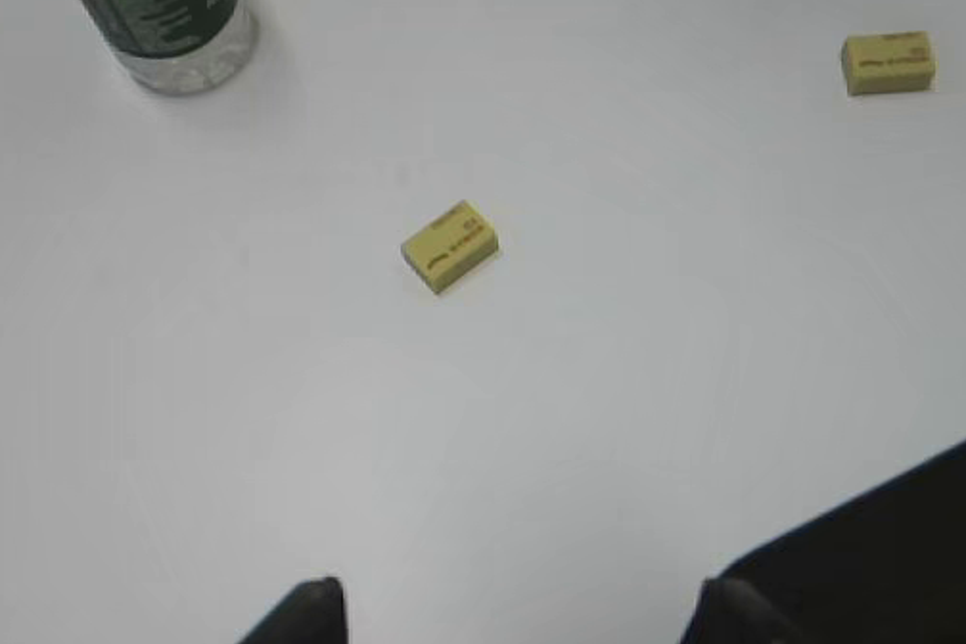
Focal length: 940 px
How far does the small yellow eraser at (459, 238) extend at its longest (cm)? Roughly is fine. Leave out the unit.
3
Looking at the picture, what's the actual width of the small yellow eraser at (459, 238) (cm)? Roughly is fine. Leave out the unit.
2
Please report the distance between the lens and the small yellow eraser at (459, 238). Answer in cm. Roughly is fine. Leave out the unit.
36
